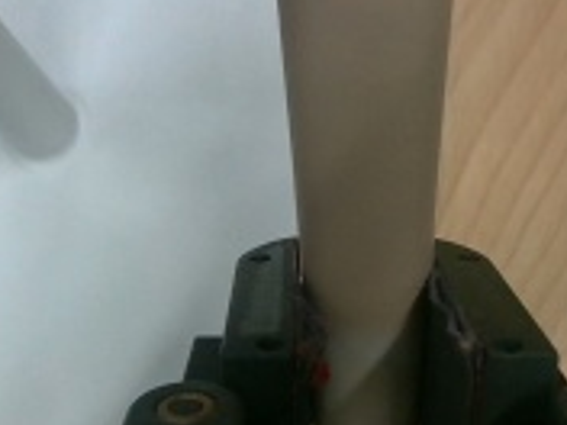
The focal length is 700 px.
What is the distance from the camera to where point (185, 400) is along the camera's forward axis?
7.2 cm

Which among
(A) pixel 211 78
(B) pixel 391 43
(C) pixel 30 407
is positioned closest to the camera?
(B) pixel 391 43

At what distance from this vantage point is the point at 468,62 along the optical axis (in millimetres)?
192

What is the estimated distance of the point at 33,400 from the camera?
0.168 metres

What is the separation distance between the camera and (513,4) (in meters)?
0.195

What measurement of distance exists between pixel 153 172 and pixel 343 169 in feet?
0.384

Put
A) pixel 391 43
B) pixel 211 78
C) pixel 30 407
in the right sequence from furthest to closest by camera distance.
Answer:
pixel 211 78 > pixel 30 407 > pixel 391 43

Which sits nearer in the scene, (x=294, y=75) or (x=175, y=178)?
(x=294, y=75)

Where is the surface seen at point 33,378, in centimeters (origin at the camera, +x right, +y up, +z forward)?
(-6.2, -4.1, 17.0)

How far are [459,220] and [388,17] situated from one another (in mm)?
116

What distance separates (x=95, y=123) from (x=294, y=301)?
0.414ft

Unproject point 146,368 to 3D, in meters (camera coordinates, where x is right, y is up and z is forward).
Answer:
(-0.033, -0.038, 0.166)

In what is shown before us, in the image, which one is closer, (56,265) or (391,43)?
(391,43)

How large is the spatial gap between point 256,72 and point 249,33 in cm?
1.2

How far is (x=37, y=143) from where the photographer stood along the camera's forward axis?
184 millimetres

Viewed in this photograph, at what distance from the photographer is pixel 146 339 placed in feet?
0.555

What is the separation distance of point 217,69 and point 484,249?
0.085 metres

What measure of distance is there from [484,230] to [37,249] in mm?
115

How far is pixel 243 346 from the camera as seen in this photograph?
2.96 inches

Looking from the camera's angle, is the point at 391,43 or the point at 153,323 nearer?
the point at 391,43

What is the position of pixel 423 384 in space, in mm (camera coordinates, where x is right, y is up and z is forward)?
(18, -22, 89)

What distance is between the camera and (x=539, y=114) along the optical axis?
0.183 m

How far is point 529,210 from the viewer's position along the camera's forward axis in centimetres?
17.5
